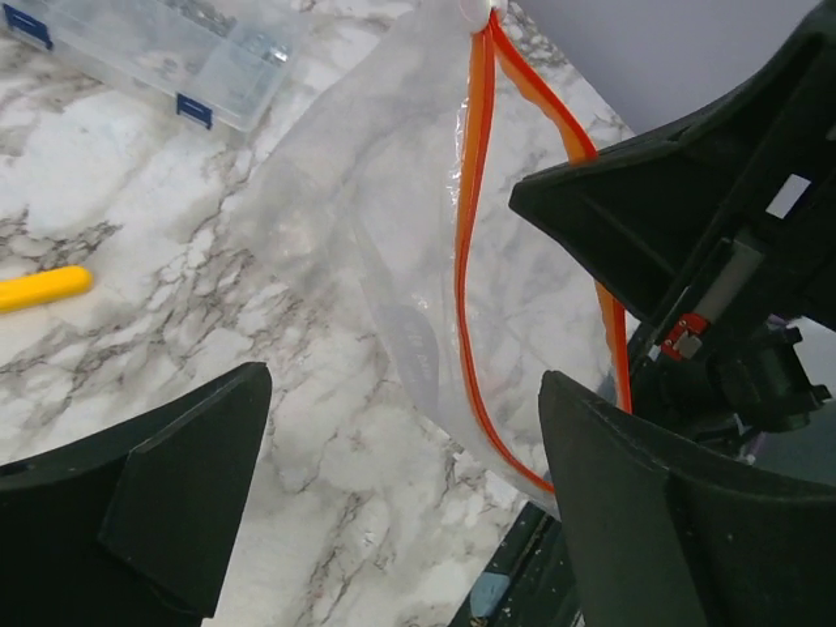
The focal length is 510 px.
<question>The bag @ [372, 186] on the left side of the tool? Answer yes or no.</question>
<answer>yes</answer>
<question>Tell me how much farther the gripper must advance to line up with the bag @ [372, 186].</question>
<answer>12.3 inches</answer>
